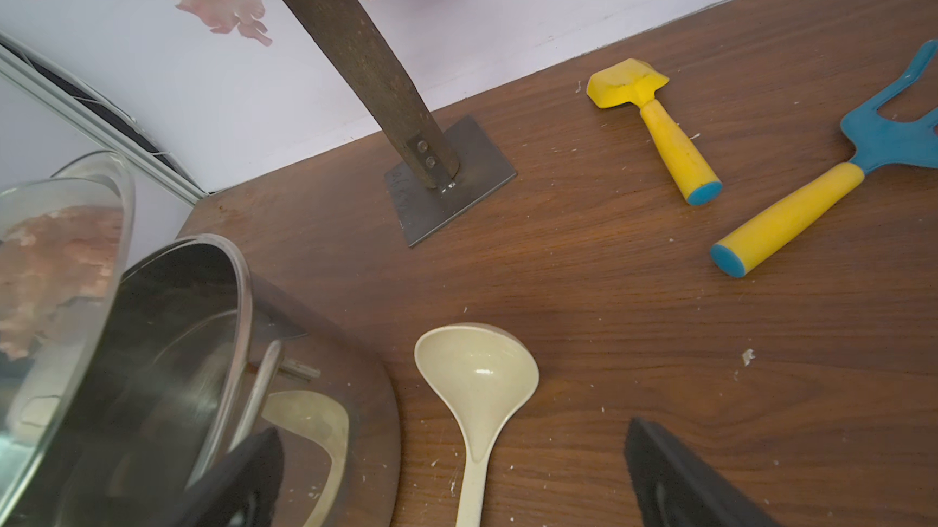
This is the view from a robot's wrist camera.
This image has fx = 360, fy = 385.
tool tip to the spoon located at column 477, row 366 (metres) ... 0.19
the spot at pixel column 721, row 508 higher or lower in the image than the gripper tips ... lower
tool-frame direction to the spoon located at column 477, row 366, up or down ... down
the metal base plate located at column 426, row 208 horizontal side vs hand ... left
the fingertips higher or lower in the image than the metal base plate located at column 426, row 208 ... lower
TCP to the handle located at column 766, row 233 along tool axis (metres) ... 0.16
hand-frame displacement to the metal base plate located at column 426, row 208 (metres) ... left 0.01 / down 0.08 / forward 0.35
